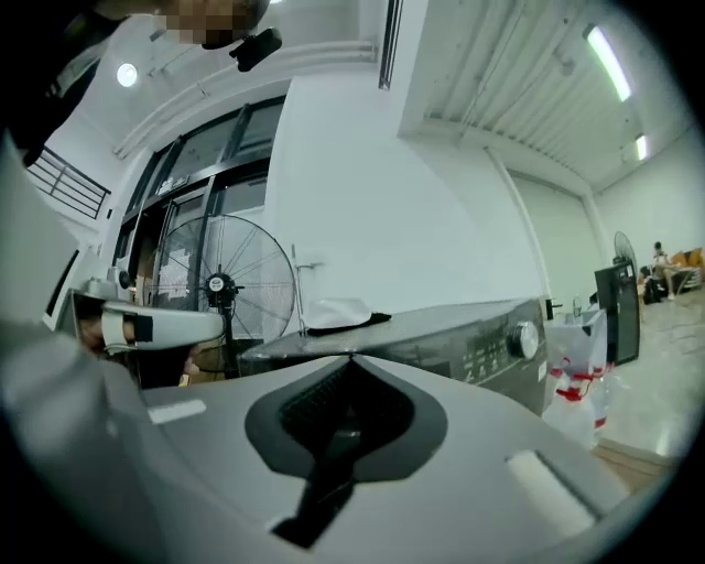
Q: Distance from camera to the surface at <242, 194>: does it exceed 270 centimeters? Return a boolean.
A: false
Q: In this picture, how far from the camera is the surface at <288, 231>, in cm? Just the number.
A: 105.9
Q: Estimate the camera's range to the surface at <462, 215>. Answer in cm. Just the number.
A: 111.2
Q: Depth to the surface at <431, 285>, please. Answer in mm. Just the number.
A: 1002
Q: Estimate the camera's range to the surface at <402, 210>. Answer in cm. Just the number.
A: 110.0
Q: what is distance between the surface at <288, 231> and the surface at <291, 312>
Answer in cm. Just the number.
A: 54.5
